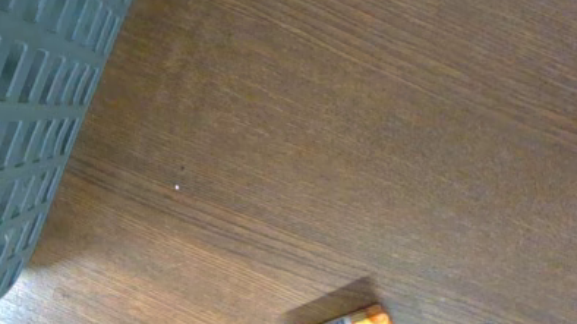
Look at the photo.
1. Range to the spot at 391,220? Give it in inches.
It's roughly 14.6 in from the lens.
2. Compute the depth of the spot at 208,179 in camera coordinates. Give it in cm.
Somewhere near 36.6 cm.
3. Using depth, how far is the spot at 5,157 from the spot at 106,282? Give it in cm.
Looks like 17.1 cm.
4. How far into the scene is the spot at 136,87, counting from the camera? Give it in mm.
Around 361 mm.
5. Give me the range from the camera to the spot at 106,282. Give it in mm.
It's roughly 367 mm from the lens.
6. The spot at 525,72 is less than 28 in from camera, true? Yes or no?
yes
